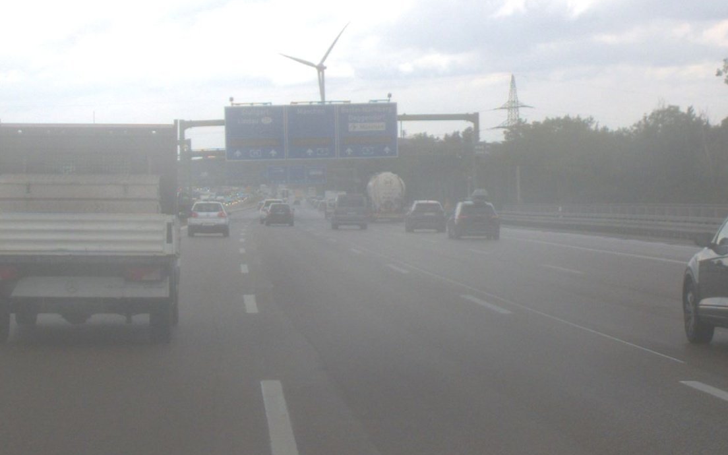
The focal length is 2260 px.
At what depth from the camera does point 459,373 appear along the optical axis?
62.5 ft

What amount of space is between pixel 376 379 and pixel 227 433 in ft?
14.0

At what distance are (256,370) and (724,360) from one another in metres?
4.47

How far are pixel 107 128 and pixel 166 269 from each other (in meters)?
2.90

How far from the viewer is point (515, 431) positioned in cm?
1483

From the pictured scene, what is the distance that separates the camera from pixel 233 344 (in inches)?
902

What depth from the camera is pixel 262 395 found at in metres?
17.0

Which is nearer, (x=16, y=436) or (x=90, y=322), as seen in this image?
(x=16, y=436)

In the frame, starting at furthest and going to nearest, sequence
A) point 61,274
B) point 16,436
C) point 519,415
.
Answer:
1. point 61,274
2. point 519,415
3. point 16,436

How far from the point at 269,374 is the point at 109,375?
4.34 ft

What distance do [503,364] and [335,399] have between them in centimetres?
352

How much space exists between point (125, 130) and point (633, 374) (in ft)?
22.3

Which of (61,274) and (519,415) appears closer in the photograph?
(519,415)

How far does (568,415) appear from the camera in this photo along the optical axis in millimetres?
15491

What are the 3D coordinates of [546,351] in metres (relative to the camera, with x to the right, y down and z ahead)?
(1.77, 1.19, 21.98)

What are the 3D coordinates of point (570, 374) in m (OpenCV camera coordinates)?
(1.73, 1.23, 19.09)

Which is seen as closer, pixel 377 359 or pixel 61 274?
pixel 377 359

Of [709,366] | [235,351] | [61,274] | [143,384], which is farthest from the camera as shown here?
[61,274]

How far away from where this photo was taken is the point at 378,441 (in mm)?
13689

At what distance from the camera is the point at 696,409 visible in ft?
52.9

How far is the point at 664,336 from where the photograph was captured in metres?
24.4

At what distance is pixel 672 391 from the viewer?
17.4m

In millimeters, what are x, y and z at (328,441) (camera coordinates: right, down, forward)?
(-218, 1302, 13823)
